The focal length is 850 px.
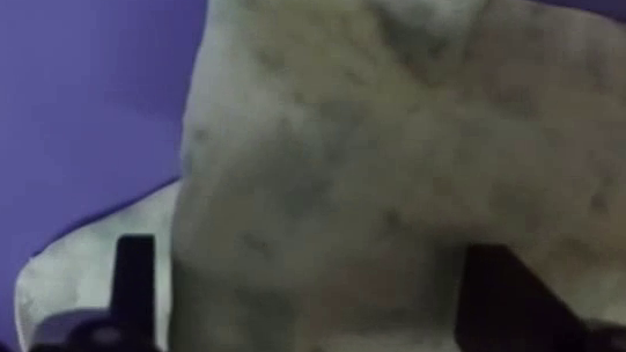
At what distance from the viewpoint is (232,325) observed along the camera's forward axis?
169mm

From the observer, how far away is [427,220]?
0.580ft

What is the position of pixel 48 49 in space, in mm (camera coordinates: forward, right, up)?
(212, -68, 33)

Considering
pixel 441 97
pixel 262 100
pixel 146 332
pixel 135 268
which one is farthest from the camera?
pixel 441 97

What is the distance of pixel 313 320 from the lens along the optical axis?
0.17m

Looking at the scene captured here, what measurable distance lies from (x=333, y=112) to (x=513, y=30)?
63 millimetres

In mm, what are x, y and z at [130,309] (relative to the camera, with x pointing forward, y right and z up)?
(131, -29, -21)

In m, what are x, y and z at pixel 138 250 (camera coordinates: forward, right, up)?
(0.151, -0.032, -0.014)

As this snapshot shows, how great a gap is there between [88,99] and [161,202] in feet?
0.11

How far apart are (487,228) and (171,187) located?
85mm

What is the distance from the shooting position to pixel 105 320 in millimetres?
122

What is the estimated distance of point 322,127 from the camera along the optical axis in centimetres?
16.9

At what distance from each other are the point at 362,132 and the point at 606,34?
0.08 m

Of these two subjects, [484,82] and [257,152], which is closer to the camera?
[257,152]

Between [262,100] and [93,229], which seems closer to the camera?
[262,100]

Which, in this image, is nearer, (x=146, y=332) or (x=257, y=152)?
(x=146, y=332)

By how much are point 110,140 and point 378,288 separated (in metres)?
0.09

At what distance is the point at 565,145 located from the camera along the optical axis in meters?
0.19

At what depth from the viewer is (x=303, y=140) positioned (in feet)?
0.55

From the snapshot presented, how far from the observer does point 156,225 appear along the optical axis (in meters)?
0.22

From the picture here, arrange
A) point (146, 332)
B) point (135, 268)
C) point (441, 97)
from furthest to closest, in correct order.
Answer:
point (441, 97)
point (135, 268)
point (146, 332)

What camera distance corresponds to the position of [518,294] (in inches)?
5.94

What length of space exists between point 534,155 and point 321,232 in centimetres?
5.0
